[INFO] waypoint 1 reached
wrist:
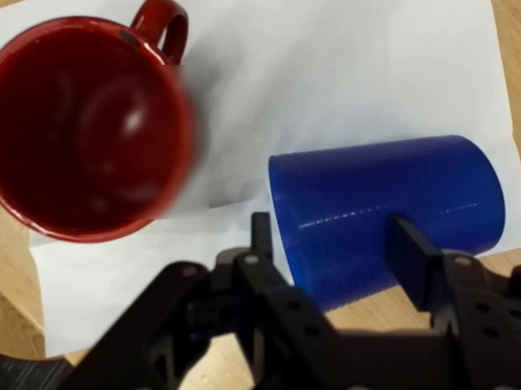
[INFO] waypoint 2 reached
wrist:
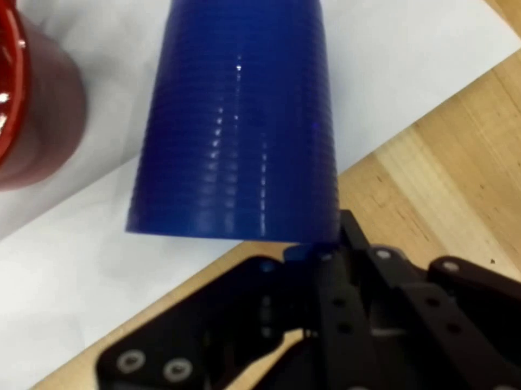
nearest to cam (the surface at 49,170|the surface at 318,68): the surface at 318,68
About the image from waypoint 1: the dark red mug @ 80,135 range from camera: 20.3 centimeters
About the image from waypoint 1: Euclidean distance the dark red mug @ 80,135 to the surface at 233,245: 10.8 centimeters
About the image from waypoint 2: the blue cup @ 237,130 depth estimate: 12.0 centimeters
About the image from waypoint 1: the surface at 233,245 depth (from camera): 25.0 centimeters
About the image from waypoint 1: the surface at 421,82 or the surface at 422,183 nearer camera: the surface at 422,183
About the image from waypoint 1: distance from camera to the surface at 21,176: 17.4 centimeters
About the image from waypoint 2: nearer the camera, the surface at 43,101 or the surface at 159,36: the surface at 43,101
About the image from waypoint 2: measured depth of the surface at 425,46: 21.6 centimeters
